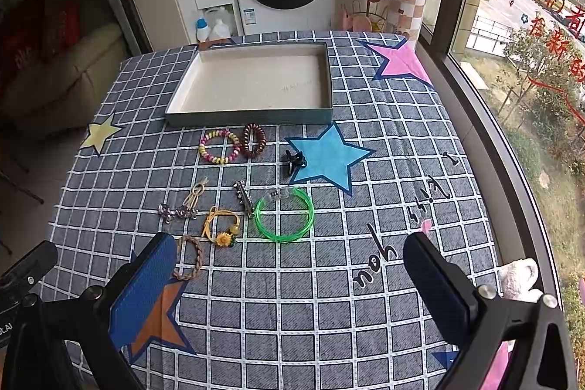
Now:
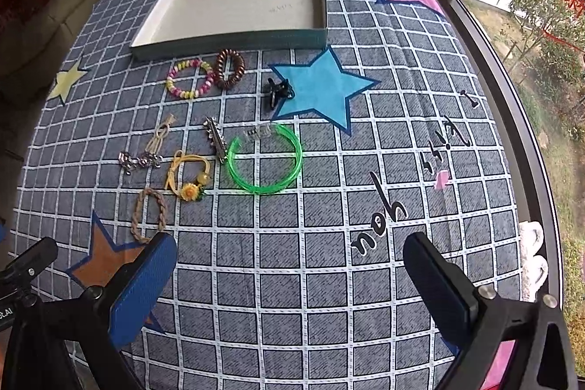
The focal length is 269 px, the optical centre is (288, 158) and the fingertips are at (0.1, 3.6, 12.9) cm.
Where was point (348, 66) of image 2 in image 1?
[349, 138]
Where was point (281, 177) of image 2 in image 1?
[298, 229]
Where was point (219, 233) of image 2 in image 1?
[248, 272]
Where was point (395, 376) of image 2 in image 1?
[394, 386]
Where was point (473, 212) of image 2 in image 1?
[453, 251]
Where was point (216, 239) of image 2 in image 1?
[245, 277]
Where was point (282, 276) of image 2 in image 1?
[298, 305]
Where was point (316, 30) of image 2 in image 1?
[323, 110]
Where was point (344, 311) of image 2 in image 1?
[349, 332]
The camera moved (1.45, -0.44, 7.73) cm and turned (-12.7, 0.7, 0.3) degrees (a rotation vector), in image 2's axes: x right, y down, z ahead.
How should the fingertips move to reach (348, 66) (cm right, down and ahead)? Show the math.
Match in image 1: (349, 138)
Lens distortion: too large to triangulate
Depth ≈ 32.2 cm
Right of the camera ≈ 7.6 cm
Down from the camera ≈ -11.8 cm
Offset = (right, down, depth) − fingertips = (7.6, -11.8, 32.2) − (0.1, 3.6, 12.9) = (7.5, -15.4, 19.3) cm
Would closing now pinch that exact spot? no
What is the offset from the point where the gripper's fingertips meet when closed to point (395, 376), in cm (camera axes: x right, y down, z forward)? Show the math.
Match in image 1: (394, 386)
Lens distortion: too large to triangulate
Depth ≈ 18.4 cm
Right of the camera ≈ 10.6 cm
Down from the camera ≈ 21.5 cm
Offset = (right, down, depth) − fingertips = (10.6, 21.5, 18.4) − (0.1, 3.6, 12.9) = (10.5, 17.9, 5.5) cm
Would closing now pinch that exact spot? no
